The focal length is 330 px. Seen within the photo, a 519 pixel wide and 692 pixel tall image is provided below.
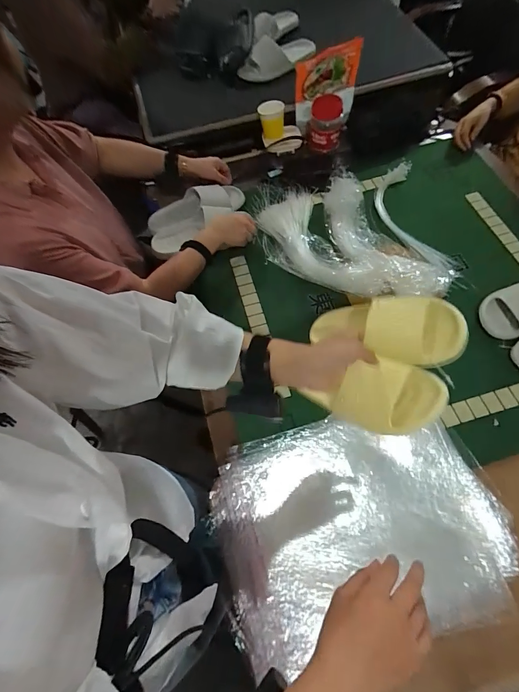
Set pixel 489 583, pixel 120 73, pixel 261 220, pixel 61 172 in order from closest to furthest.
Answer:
pixel 489 583 → pixel 61 172 → pixel 261 220 → pixel 120 73

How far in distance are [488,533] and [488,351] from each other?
0.335 m

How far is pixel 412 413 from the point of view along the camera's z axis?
0.424m

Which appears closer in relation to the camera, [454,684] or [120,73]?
[454,684]

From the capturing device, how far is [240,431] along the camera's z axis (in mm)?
660

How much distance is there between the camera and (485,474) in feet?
1.953

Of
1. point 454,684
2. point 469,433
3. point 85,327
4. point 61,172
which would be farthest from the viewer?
point 61,172

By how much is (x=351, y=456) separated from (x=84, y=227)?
2.341 feet

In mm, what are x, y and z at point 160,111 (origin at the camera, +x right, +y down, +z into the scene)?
(-333, -786, 1116)

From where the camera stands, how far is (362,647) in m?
0.292

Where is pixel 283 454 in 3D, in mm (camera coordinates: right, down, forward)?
(44, 196, 603)

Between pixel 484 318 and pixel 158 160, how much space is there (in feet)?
2.792

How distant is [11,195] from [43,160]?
167mm

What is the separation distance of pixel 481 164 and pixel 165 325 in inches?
37.28

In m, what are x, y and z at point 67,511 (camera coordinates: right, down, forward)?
(-0.129, 0.112, 0.224)

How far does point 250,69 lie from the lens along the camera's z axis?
37.65 inches

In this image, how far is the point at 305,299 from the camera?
79.4cm

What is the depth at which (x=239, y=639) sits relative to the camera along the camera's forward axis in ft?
1.737

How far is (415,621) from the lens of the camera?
0.311m

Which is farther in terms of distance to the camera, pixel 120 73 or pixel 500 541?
pixel 120 73

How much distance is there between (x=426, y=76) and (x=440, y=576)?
123.7cm

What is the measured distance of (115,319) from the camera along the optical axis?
1.069 feet

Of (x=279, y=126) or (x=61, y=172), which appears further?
(x=279, y=126)
